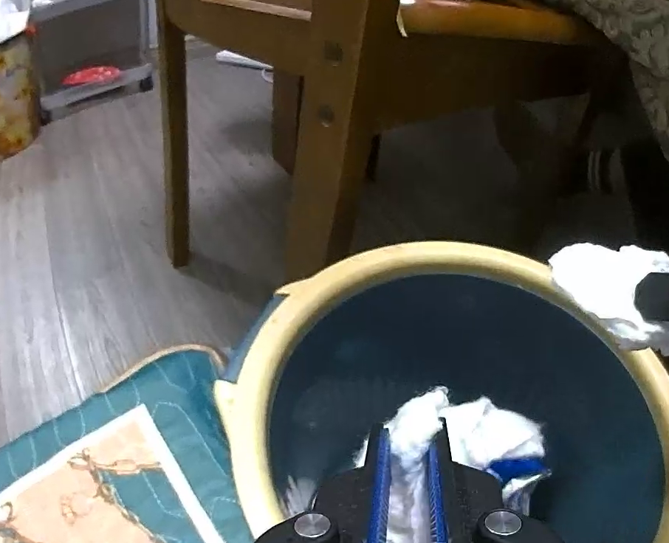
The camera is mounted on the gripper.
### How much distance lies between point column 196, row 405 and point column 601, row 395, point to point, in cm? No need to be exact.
about 27 cm

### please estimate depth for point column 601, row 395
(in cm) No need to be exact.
about 27 cm

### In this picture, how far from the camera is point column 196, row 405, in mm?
about 240 mm

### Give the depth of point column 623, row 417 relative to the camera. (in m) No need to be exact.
about 0.25 m

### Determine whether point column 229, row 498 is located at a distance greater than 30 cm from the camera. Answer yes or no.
no

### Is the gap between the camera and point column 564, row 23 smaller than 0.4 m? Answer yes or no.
yes

